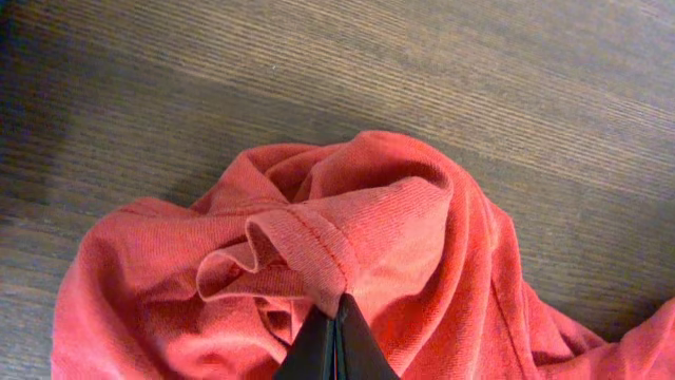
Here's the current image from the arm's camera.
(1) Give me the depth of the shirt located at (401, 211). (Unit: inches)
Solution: 4.5
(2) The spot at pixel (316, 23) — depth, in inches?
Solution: 6.8
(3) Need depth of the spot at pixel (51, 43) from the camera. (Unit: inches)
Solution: 5.7
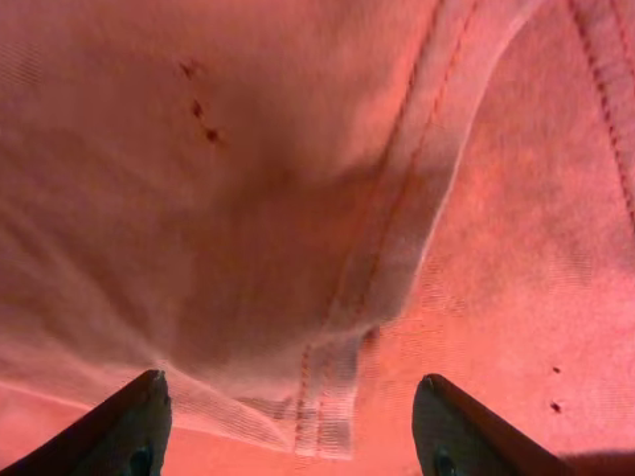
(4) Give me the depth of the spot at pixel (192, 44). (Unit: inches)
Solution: 3.6
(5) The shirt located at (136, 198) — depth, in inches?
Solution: 4.0
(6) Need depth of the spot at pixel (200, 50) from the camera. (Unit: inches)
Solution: 3.6
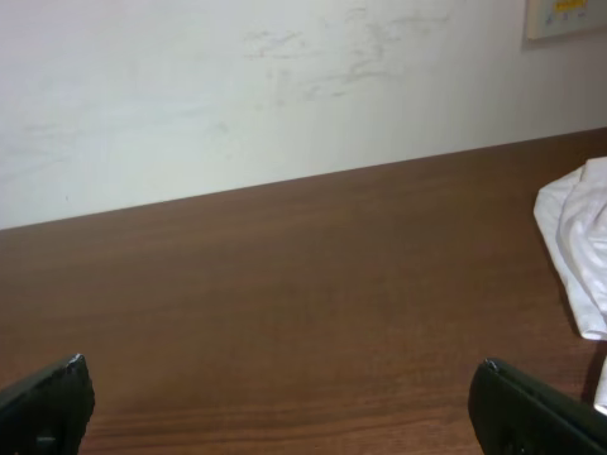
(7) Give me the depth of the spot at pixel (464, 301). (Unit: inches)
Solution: 13.8
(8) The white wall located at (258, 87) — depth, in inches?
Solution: 21.9
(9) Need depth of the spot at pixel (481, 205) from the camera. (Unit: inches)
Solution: 18.9
